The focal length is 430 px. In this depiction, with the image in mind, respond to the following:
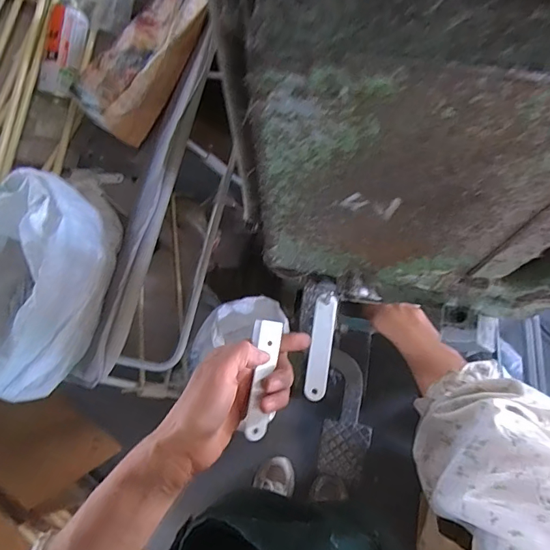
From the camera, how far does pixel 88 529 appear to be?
30.4 centimetres

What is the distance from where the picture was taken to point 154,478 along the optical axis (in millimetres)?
309

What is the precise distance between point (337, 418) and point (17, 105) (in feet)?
3.40

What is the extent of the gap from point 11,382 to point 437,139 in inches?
24.30

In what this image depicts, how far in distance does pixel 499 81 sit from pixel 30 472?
1013mm

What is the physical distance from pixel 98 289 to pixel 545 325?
123.6 cm

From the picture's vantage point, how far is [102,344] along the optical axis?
53.5 centimetres

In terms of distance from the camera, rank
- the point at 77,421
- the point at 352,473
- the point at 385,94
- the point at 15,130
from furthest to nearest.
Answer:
the point at 352,473
the point at 77,421
the point at 15,130
the point at 385,94

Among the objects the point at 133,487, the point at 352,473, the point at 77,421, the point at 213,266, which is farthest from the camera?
the point at 213,266

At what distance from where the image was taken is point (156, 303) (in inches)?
52.40

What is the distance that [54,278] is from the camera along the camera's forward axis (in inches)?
19.91

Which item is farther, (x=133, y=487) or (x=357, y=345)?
(x=357, y=345)

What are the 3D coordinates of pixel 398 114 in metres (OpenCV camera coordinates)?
(0.027, -0.035, 0.094)

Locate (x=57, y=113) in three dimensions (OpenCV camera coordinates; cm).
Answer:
(-42.7, -31.8, 85.2)

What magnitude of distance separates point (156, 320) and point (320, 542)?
97.1cm

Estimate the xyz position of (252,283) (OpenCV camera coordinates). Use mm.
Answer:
(-73, 29, 1409)

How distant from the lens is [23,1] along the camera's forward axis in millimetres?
894

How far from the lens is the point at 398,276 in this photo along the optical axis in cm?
17.9

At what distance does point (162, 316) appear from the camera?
1331 millimetres

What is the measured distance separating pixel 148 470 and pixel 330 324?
0.18 metres

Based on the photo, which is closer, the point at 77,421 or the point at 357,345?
the point at 77,421

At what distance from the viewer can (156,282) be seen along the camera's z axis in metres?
1.32

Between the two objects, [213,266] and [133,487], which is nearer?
[133,487]
